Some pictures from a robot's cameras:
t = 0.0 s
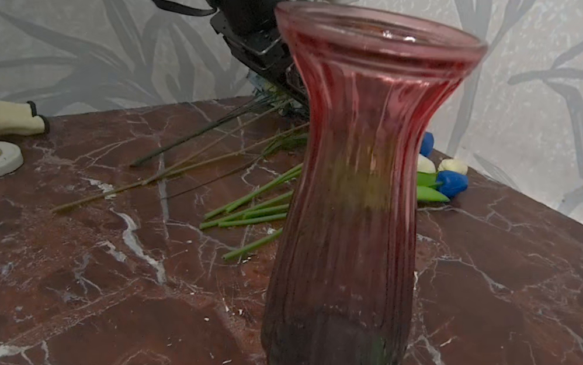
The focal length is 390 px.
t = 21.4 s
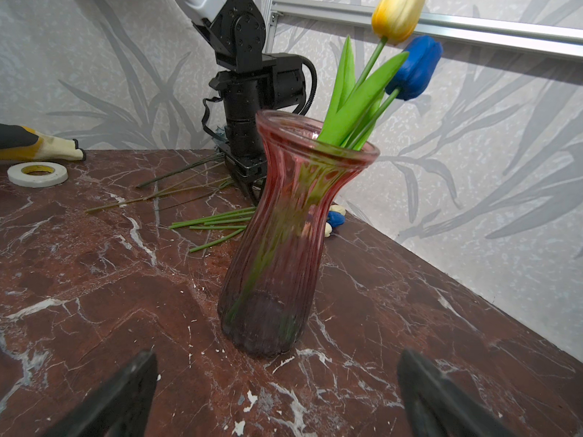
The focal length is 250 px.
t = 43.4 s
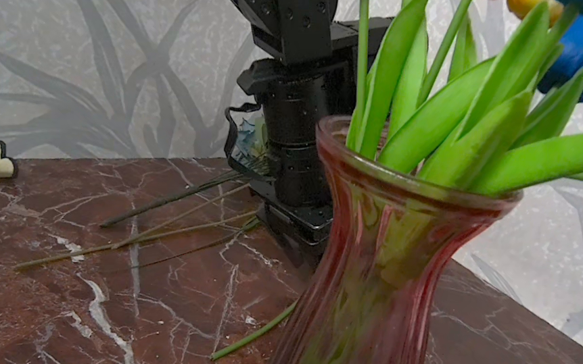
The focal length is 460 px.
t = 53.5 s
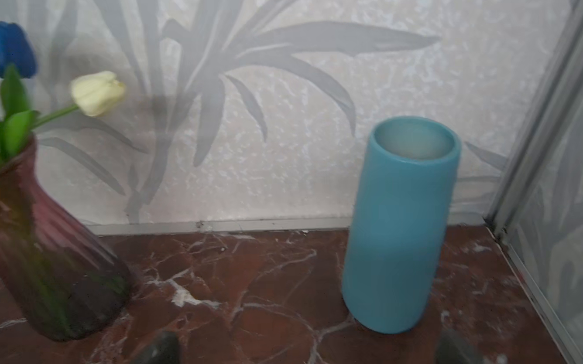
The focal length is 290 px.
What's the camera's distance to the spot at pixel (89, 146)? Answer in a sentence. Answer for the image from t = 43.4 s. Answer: The camera is separated from the spot at pixel (89, 146) by 75.1 cm.
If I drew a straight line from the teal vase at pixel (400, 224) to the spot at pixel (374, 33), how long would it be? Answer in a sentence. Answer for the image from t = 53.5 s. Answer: The distance of the teal vase at pixel (400, 224) from the spot at pixel (374, 33) is about 21.4 cm.
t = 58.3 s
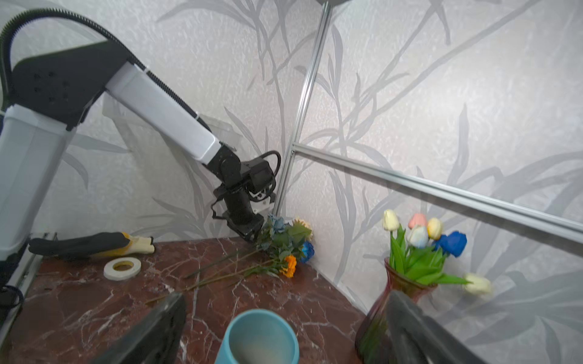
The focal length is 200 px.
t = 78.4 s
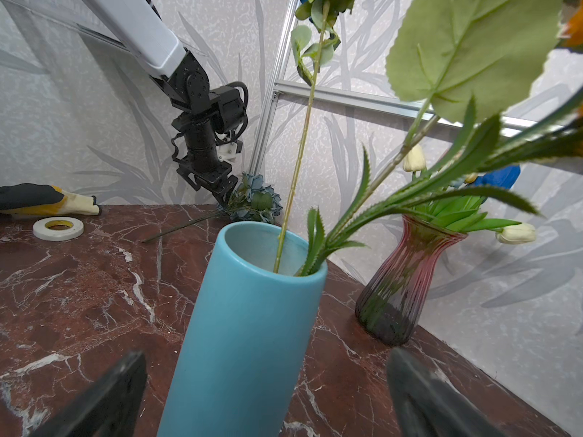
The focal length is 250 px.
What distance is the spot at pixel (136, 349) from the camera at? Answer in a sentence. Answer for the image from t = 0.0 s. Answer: The picture puts the spot at pixel (136, 349) at a depth of 29.0 cm.
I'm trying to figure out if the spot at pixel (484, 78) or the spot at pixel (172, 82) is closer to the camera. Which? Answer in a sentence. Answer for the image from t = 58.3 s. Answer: Checking the spot at pixel (484, 78) against the spot at pixel (172, 82), the one with less depth is the spot at pixel (484, 78).
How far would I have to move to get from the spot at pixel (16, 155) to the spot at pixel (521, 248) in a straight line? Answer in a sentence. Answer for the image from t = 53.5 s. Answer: In the real scene, the spot at pixel (16, 155) and the spot at pixel (521, 248) are separated by 61.7 cm, point to point.
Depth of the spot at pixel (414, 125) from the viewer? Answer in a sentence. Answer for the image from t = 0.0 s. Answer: Measured from the camera, the spot at pixel (414, 125) is 17.5 cm away.
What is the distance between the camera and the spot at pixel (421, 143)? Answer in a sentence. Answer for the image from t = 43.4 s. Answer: The spot at pixel (421, 143) appears at a camera distance of 19.4 cm.
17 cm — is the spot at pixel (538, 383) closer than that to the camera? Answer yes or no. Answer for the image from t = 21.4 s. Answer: no
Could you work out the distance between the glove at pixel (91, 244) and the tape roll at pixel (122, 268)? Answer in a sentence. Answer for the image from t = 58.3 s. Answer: The Euclidean distance from the glove at pixel (91, 244) to the tape roll at pixel (122, 268) measures 8.8 cm.
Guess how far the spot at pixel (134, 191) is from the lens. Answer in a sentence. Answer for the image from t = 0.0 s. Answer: The z-distance from the camera to the spot at pixel (134, 191) is 47.1 cm.
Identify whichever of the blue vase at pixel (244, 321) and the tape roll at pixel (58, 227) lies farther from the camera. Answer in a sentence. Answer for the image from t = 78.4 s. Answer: Between the blue vase at pixel (244, 321) and the tape roll at pixel (58, 227), the object deeper in the scene is the tape roll.
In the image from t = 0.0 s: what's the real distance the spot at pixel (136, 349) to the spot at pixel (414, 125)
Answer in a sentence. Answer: The segment joining the spot at pixel (136, 349) and the spot at pixel (414, 125) has a length of 24.1 cm.
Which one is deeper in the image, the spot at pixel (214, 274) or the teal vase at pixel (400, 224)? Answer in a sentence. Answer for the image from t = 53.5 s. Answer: Of the two, the teal vase at pixel (400, 224) and the spot at pixel (214, 274), the farther is the spot at pixel (214, 274).
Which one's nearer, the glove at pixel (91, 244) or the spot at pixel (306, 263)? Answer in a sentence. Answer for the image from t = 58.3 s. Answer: Between the glove at pixel (91, 244) and the spot at pixel (306, 263), the one closer to the camera is the glove at pixel (91, 244).
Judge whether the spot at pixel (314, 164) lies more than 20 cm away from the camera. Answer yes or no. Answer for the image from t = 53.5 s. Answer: yes
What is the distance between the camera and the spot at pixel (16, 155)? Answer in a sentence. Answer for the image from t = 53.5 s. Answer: The picture puts the spot at pixel (16, 155) at a depth of 25.1 cm.
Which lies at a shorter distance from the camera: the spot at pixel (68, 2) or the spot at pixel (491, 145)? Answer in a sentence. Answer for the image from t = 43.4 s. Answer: Between the spot at pixel (68, 2) and the spot at pixel (491, 145), the lens is nearest to the spot at pixel (491, 145).
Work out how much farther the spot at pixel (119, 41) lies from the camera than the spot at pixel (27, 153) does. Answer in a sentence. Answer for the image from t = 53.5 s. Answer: How much farther the spot at pixel (119, 41) is than the spot at pixel (27, 153) from the camera: 9.3 cm.
